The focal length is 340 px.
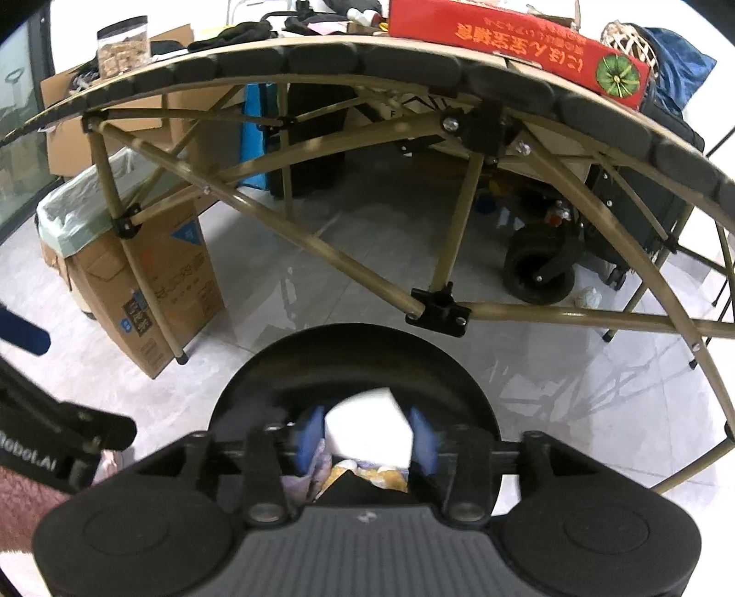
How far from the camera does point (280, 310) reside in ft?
2.206

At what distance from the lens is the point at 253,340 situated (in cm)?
61.9

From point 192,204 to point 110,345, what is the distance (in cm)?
37.3

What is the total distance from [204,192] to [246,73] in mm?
171

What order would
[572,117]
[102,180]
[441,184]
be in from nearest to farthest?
[572,117], [102,180], [441,184]

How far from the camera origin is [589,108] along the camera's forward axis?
0.216 feet

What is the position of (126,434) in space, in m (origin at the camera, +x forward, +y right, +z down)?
(0.126, -0.114, 0.048)

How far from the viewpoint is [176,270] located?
50.4cm

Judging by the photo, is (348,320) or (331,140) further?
(348,320)

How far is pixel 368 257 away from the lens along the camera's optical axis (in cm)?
79.1

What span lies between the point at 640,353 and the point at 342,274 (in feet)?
2.514

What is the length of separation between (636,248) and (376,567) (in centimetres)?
20.6

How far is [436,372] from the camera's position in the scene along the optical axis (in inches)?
11.31

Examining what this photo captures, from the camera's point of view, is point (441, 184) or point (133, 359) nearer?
point (133, 359)

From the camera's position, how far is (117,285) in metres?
0.400

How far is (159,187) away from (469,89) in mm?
472

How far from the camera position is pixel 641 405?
0.564m

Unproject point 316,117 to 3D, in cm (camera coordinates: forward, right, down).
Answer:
(59.4, -10.6, -43.8)

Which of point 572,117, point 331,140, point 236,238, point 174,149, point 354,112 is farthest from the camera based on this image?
point 236,238

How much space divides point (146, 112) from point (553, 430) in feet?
2.576

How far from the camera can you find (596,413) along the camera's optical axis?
553mm

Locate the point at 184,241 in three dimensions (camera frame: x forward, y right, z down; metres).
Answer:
(0.497, -0.306, -0.150)

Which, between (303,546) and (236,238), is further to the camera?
(236,238)
